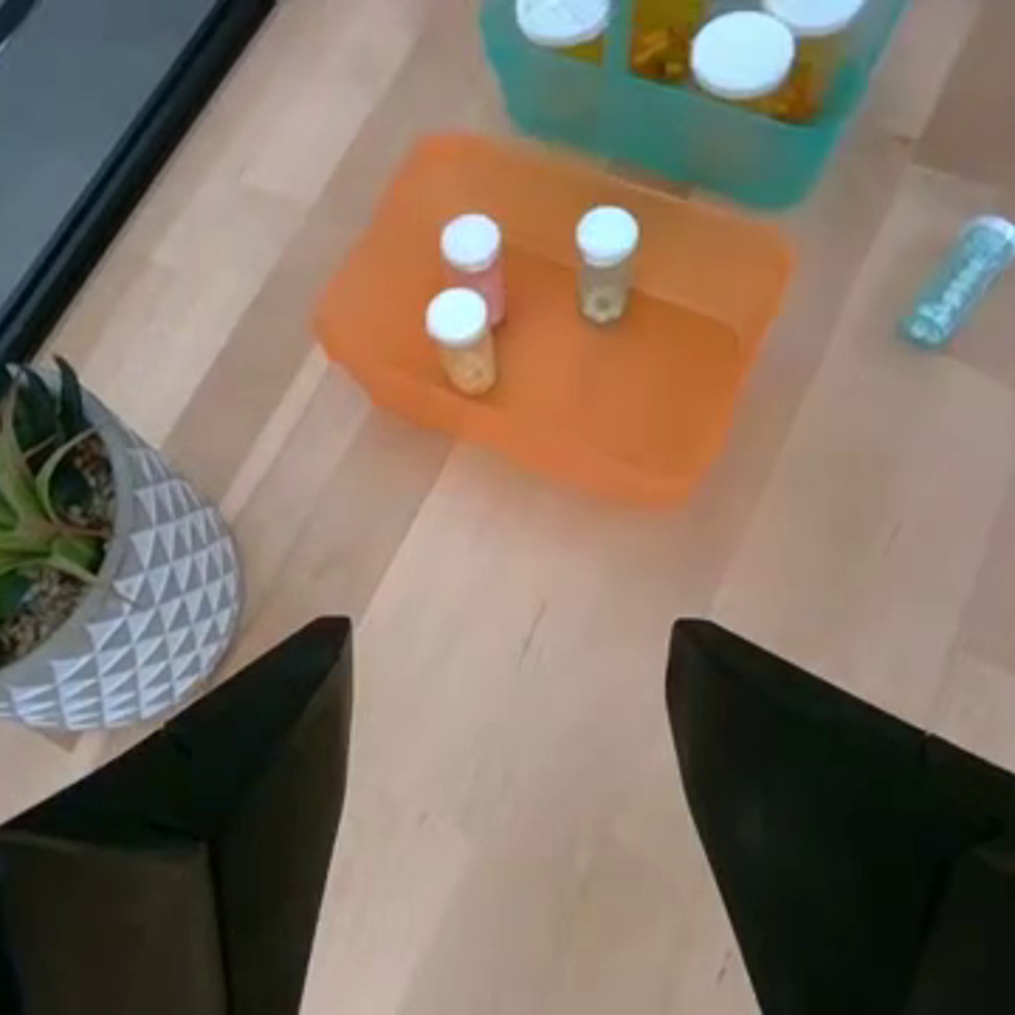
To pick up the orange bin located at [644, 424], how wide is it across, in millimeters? Around 134 mm, I'd say.
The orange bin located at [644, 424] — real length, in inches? That's around 7.7 in.
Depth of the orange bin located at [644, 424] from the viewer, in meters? I'd say 0.440 m.
